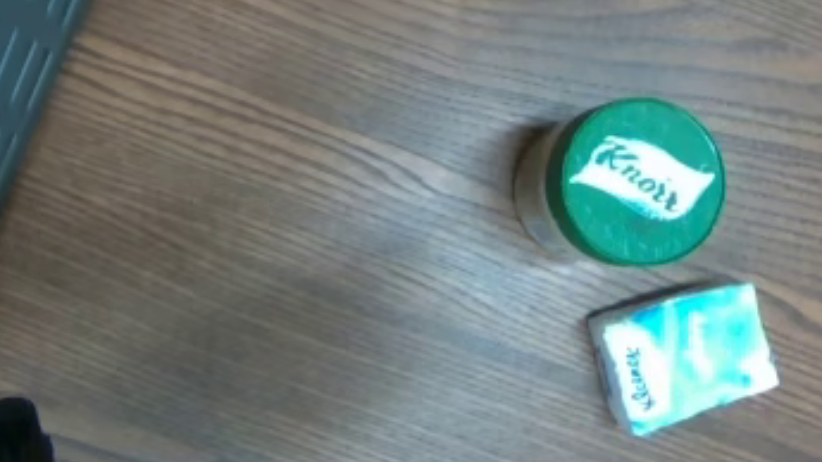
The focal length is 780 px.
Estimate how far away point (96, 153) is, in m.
0.360
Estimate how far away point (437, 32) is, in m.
0.379
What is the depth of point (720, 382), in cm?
35.1
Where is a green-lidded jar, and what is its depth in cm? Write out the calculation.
Location: (620, 184)
Endpoints: (620, 101), (620, 265)
Size in pixels = 265 − 101 = 164 px
Physical size ≈ 6.3 cm
Depth = focal length × physical size / size in pixels = 780 × 6.3 / 164 = 30.0 cm
